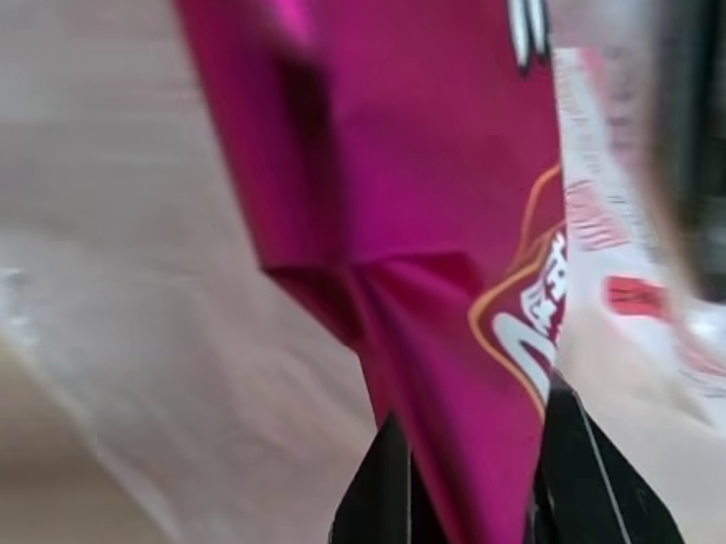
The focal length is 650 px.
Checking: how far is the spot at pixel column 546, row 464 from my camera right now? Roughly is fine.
Depth: 6 cm.
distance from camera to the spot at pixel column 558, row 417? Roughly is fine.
Looks like 7 cm.
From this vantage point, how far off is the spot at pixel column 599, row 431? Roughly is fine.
7 cm, roughly.
